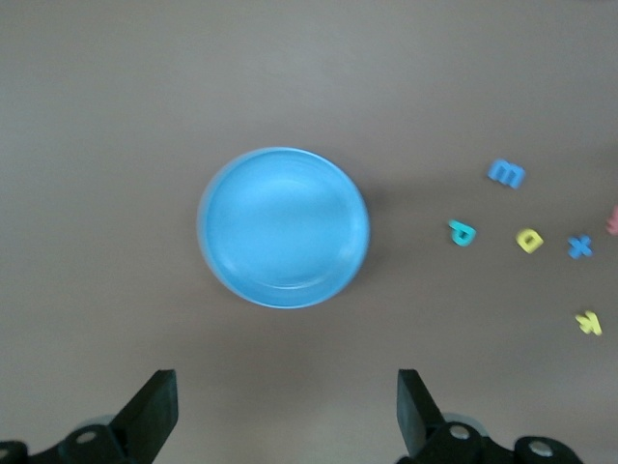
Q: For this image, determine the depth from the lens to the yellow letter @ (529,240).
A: Around 46.9cm.
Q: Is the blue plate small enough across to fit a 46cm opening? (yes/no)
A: Yes.
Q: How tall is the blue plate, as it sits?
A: Its top is 2.5cm up.
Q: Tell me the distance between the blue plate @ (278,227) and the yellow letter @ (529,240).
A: Just about 31.6cm.
